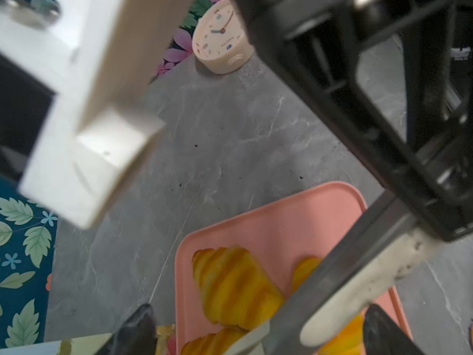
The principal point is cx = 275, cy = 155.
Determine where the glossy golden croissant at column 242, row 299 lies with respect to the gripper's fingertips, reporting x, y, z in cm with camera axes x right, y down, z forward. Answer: [-1.9, 8.8, 20.5]
